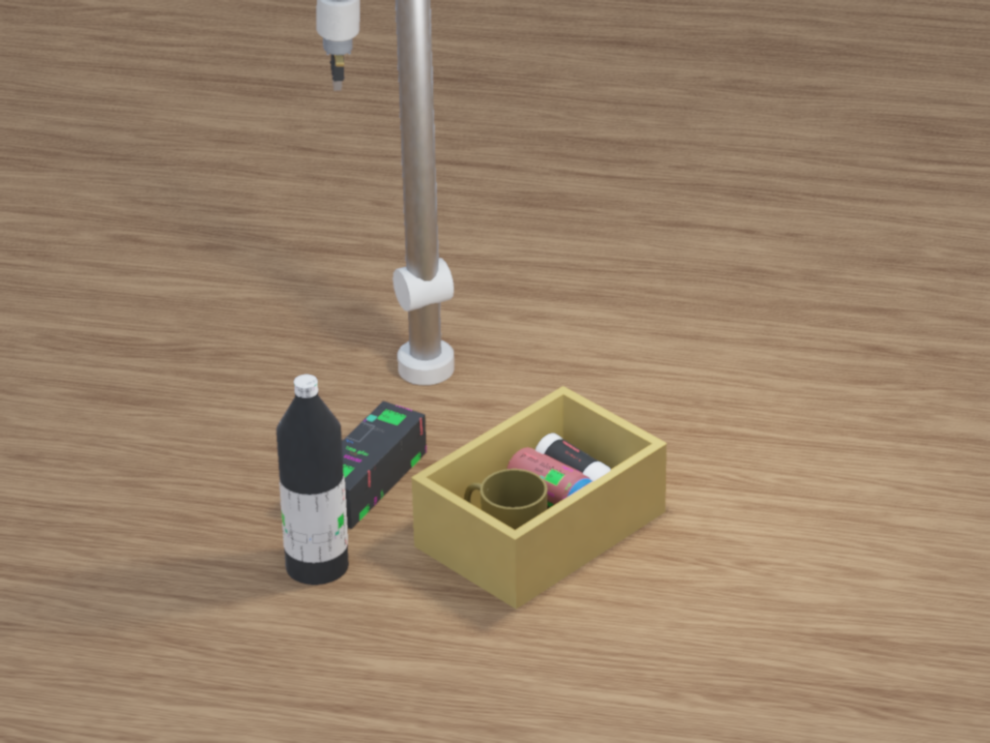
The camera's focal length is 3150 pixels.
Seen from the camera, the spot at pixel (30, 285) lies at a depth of 16.3 feet.
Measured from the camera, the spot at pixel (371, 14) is 18.6 feet away.
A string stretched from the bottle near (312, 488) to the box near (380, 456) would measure 0.8 feet.
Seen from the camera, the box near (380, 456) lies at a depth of 14.6 feet.
